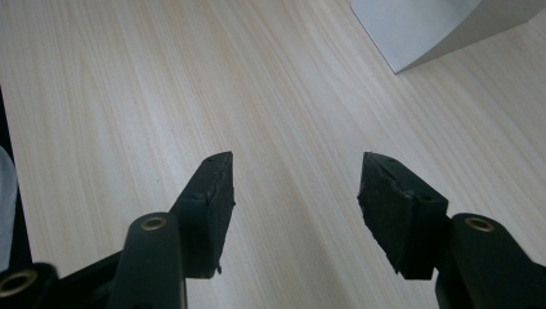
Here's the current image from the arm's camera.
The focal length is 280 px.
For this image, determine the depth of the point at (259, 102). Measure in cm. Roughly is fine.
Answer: about 22cm
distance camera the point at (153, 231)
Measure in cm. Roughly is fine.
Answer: about 6cm
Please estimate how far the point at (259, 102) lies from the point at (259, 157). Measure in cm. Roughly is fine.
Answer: about 5cm
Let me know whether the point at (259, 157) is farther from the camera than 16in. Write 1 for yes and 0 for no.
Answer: 0
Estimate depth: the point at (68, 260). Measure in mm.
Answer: about 191mm
